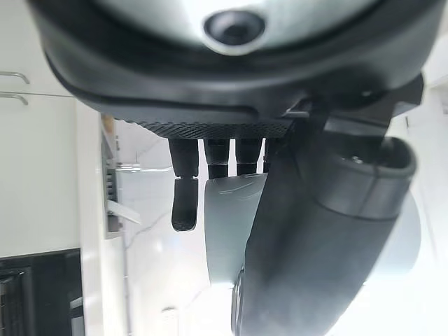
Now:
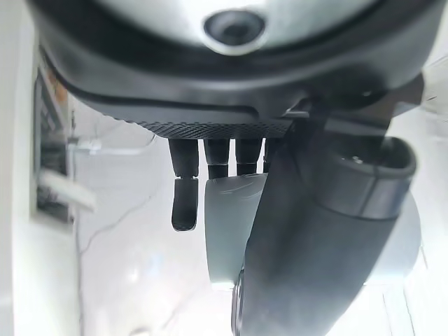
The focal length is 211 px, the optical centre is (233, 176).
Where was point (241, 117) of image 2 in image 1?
on the gripper
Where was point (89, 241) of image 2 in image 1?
[132, 240]
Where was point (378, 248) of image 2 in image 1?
on the gripper
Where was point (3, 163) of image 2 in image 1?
[94, 207]
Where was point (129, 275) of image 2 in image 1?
[161, 266]
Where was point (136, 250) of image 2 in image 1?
[166, 247]
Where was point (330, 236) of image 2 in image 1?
on the gripper
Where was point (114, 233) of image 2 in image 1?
[150, 234]
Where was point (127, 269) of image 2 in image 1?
[160, 262]
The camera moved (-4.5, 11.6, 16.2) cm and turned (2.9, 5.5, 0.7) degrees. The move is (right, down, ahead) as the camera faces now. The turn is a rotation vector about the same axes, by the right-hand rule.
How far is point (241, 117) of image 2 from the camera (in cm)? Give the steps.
Same point in image 1: it moves with the camera, so can't triangulate
Depth by eye ~ 6.1 cm
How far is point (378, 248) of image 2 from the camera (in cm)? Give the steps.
Same point in image 1: it moves with the camera, so can't triangulate
Depth by eye ~ 6.3 cm
